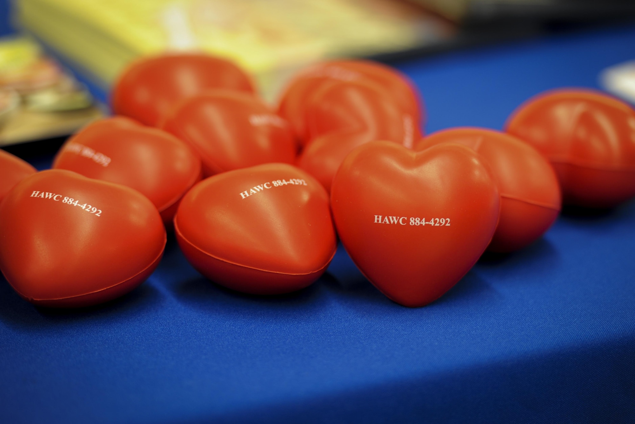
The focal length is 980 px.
Q1. How far do you reckon the point at (477, 336) is from the heart-shaped foam toy at (414, 216), in cm?
A1. Roughly 5.8 centimetres

Q2. camera to the heart-shaped foam toy at (414, 216) distance pls
[cm]
A2. Roughly 41.4 centimetres

Q3. Length of the straight line joining the point at (533, 338) and the point at (519, 199), in cm?
A3. Roughly 6.7 centimetres

Q4. How much distance separates the camera from the point at (533, 338), in cm?
A4. Roughly 41.7 centimetres

